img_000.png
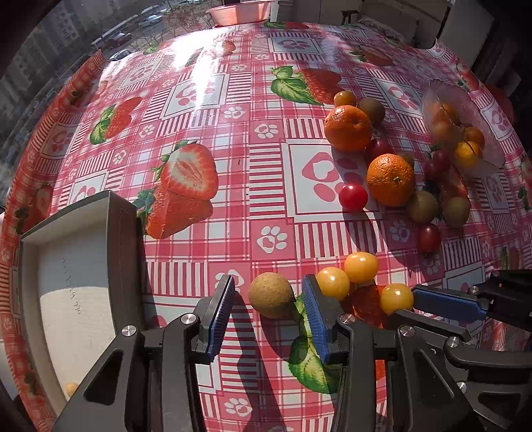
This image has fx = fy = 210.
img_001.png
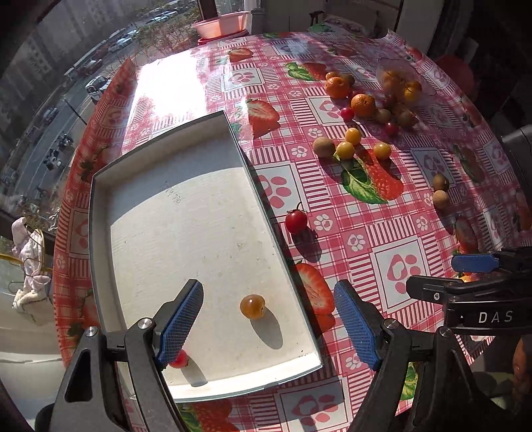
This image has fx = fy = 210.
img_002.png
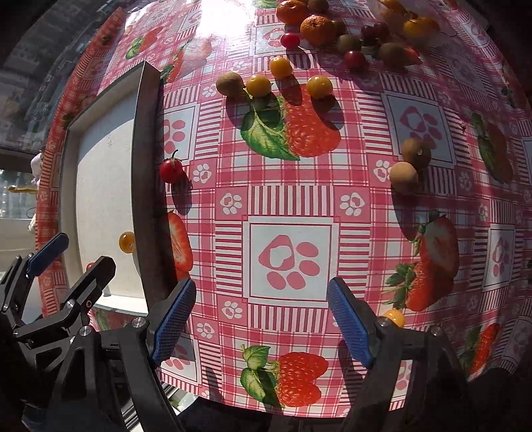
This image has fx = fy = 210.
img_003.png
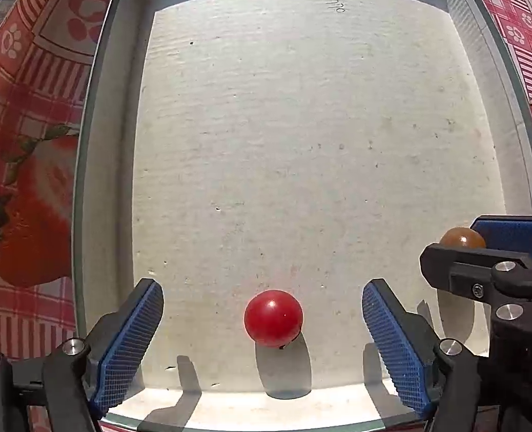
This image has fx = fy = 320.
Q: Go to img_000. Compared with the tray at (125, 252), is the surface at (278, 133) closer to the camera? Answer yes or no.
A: no
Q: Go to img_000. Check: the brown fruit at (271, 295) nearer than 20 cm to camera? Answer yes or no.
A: yes
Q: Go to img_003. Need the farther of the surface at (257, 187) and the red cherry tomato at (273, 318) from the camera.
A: The surface at (257, 187) is further.
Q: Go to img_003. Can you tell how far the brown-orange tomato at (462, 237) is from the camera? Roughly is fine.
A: Estimated at 12 cm.
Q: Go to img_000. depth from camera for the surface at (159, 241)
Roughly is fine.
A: Close to 14 cm.
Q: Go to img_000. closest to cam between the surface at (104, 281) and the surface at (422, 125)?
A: The surface at (104, 281) sits closer.
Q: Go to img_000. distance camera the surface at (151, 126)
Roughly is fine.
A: Depth: 17 cm.
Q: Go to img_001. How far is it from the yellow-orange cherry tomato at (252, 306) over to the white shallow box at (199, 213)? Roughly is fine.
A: Approximately 11 cm.
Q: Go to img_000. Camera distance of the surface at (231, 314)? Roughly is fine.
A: Estimated at 12 cm.
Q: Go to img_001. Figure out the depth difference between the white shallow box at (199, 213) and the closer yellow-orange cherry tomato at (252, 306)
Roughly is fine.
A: Around 5 cm, I think.
